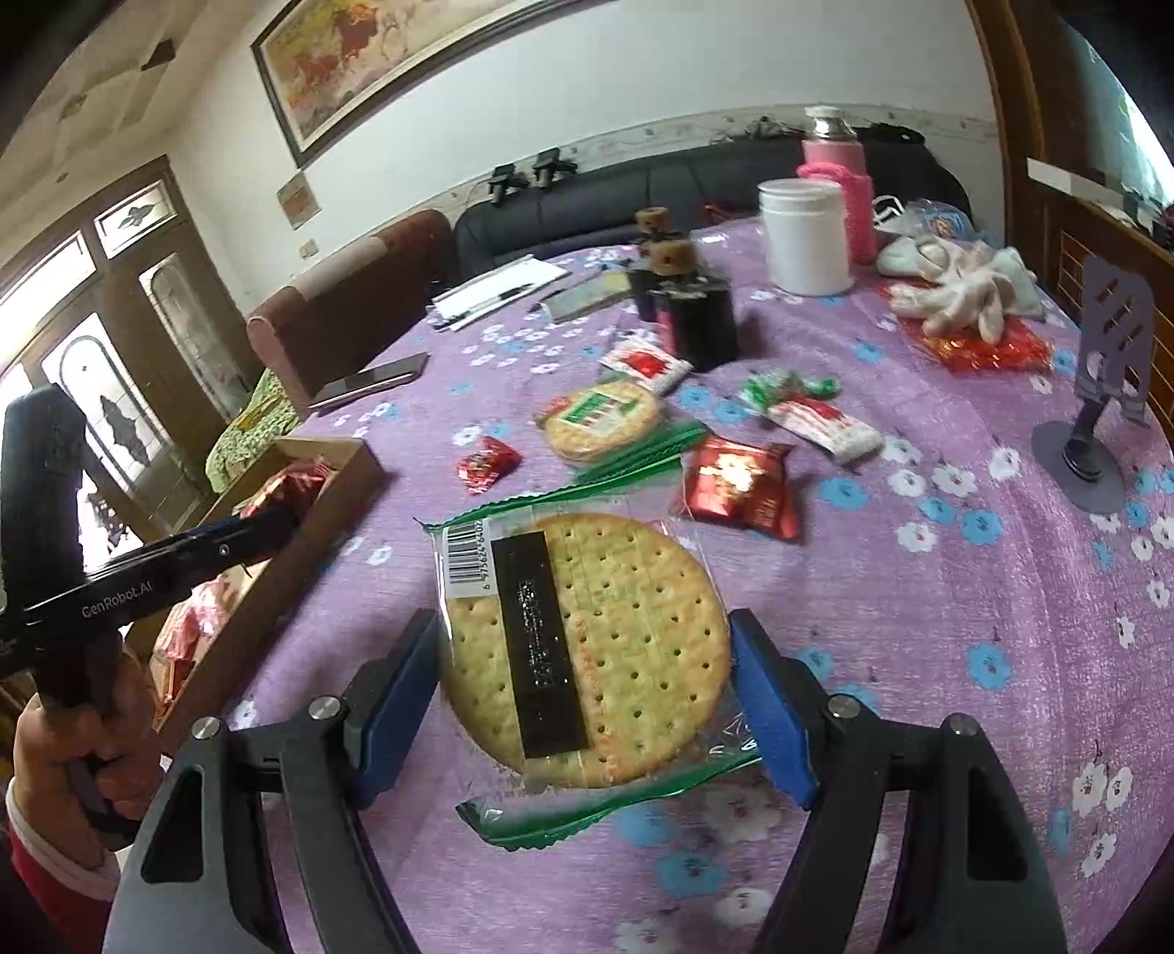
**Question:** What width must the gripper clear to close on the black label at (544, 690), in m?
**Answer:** Approximately 0.015 m

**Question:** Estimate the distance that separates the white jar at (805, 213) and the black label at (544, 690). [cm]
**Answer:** Approximately 41.0 cm

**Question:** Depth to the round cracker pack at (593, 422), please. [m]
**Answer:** Approximately 0.281 m

